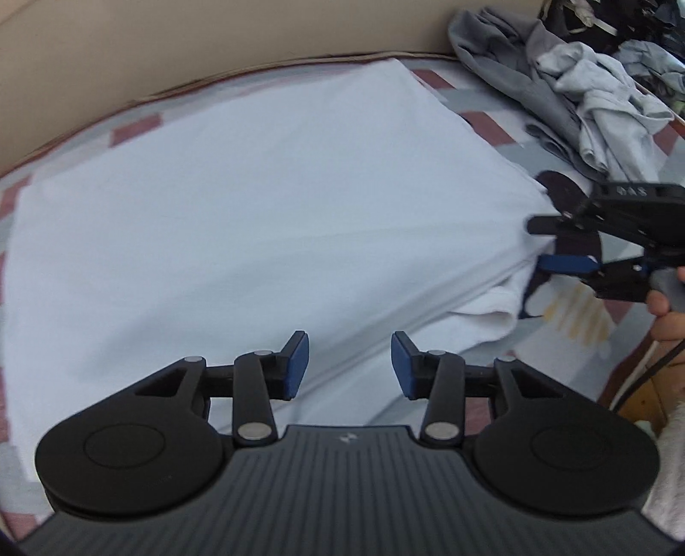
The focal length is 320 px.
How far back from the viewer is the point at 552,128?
1.304 feet

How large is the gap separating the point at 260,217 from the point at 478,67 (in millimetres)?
467

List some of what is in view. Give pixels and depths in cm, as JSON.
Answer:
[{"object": "shirt", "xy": [257, 206], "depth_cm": 24.0}]

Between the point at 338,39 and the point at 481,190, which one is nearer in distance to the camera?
the point at 481,190

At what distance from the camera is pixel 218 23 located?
290 millimetres

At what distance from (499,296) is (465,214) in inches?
3.02

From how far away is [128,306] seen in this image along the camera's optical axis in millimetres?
187

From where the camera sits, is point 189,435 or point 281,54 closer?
point 189,435

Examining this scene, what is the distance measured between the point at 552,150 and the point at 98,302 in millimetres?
568

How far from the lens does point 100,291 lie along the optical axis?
0.189 metres

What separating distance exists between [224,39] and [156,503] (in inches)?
18.03

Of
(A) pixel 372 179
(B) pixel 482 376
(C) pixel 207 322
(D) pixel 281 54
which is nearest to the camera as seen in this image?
(B) pixel 482 376

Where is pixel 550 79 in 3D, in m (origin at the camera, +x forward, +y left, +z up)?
(0.392, -0.354, 0.333)

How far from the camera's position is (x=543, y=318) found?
235mm

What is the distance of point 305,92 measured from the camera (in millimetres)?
334

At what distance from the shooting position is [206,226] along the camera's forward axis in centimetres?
22.7

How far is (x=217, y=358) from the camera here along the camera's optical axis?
0.593 feet

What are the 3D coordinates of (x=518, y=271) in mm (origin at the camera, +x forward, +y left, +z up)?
(240, -144, 0)
